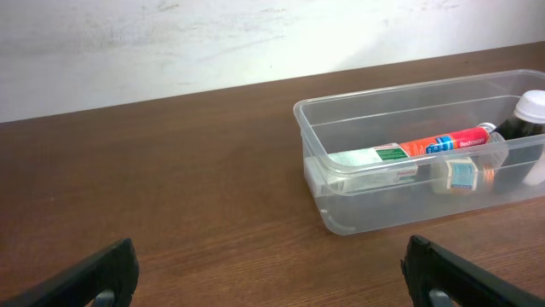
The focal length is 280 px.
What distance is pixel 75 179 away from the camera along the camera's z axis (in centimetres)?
38.7

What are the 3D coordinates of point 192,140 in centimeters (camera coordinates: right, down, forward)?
(-13.2, -2.3, 45.0)

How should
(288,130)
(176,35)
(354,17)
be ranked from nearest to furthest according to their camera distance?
(288,130)
(176,35)
(354,17)

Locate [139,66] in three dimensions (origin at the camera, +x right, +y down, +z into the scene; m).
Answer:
(-0.266, -0.173, 0.545)

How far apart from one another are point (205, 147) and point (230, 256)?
8.01 inches

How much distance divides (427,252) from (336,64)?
0.606m

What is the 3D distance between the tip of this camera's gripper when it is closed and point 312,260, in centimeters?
18.8

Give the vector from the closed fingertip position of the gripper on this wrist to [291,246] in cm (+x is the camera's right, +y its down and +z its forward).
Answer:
(1.9, 6.0, 18.4)

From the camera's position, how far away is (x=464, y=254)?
0.856 feet

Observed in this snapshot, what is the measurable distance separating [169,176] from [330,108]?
0.766ft

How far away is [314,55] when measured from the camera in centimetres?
61.0

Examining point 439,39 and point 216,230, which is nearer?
point 216,230

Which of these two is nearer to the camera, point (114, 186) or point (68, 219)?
point (68, 219)

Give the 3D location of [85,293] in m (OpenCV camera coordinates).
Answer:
(-0.048, 0.036, 0.070)

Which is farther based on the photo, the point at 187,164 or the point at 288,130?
the point at 288,130

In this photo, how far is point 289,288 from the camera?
0.245 metres

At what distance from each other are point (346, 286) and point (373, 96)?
0.209 m

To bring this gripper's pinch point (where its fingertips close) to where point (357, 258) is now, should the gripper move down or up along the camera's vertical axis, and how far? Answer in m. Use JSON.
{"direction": "down", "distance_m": 0.066}

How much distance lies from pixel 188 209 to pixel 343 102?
0.222m

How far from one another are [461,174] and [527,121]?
0.089 m

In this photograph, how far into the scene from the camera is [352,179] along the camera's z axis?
9.03 inches

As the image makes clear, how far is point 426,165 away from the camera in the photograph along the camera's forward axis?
0.780 ft

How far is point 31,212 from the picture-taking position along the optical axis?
0.340 metres

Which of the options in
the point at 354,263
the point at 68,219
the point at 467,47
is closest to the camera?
the point at 354,263

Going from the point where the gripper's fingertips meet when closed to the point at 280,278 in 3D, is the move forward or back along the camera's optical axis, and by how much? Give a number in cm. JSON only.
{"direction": "forward", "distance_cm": 15.8}

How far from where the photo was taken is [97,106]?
568 millimetres

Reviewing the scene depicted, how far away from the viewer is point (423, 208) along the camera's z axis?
0.921ft
